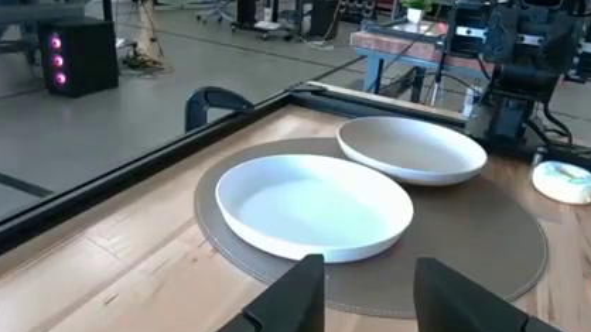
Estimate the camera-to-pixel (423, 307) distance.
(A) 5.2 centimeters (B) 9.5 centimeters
B
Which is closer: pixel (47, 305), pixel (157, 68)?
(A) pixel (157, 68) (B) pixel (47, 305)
B
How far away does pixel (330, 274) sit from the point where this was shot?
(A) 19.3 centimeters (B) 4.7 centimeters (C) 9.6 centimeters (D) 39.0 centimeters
D
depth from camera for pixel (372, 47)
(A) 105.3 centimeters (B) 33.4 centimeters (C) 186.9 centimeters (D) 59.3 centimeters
C
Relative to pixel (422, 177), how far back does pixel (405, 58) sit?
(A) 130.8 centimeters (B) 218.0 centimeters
A
